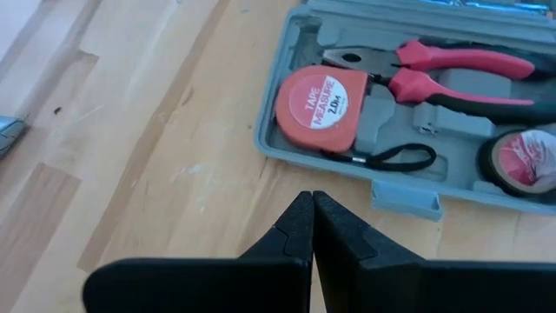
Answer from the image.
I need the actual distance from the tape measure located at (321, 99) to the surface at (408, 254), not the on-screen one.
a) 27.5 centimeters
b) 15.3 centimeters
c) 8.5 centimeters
b
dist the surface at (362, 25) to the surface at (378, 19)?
1.2 centimeters
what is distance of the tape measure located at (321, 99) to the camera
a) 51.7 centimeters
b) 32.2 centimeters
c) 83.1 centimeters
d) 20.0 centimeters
d
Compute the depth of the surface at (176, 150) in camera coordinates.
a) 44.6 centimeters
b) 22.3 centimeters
b
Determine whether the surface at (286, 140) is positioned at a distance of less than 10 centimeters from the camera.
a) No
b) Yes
a
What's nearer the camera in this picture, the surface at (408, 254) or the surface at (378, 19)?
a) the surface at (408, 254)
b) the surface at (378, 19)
a
